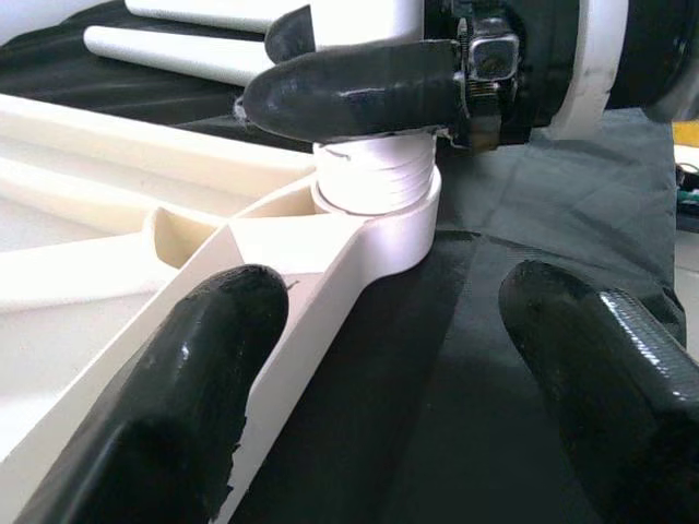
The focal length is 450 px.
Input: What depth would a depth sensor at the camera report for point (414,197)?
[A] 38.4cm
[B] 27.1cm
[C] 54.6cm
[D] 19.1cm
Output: D
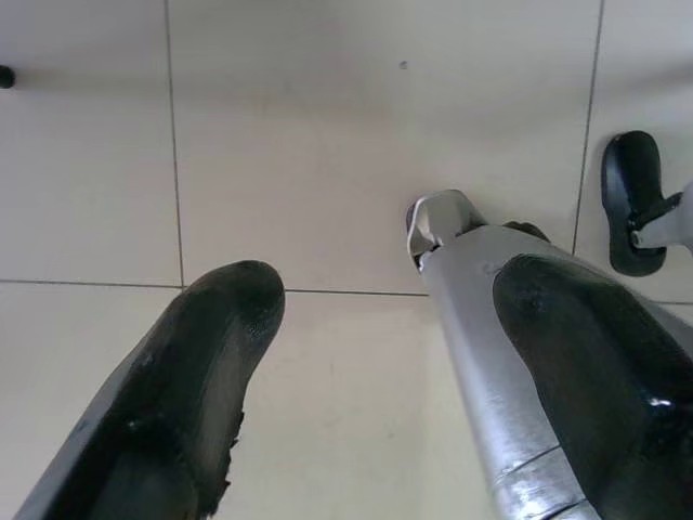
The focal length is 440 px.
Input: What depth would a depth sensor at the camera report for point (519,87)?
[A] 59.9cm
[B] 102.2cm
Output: A
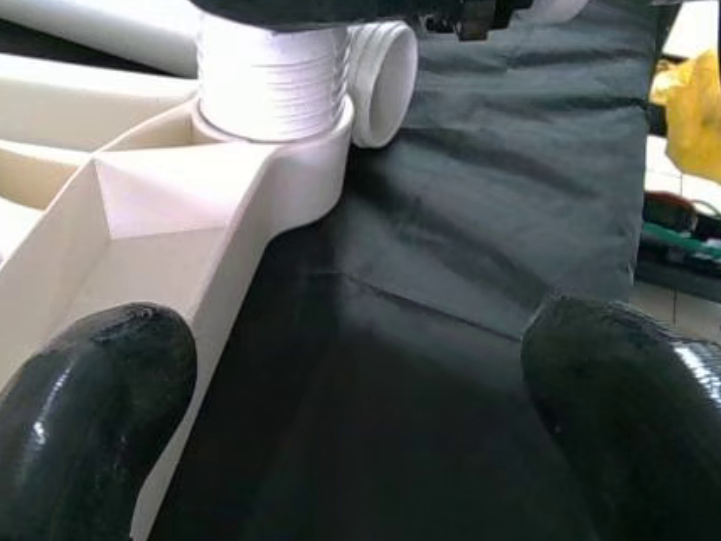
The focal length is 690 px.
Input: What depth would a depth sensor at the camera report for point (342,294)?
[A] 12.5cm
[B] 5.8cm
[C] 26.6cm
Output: C
